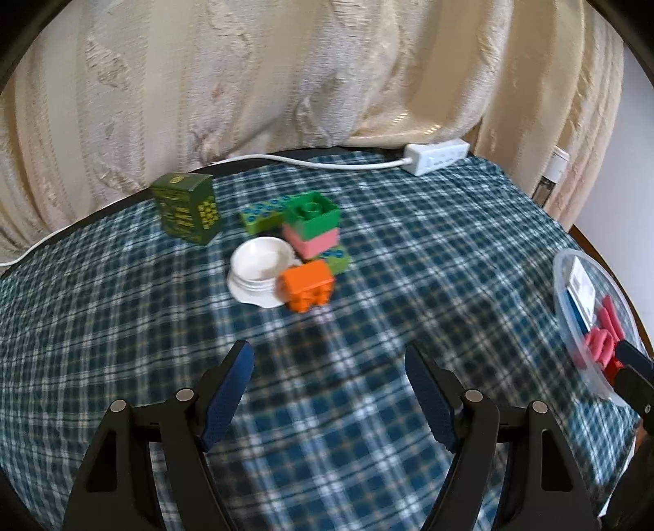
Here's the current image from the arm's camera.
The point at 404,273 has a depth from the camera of 22.0 centimeters.
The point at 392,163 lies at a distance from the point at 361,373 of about 28.2 centimeters.
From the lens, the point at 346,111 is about 28.8 centimeters away.
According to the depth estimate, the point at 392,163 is 31.9 centimeters from the camera.
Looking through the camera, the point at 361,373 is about 16.0 centimeters away.
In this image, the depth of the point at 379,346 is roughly 17.4 centimeters.
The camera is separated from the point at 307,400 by 14.6 centimeters.
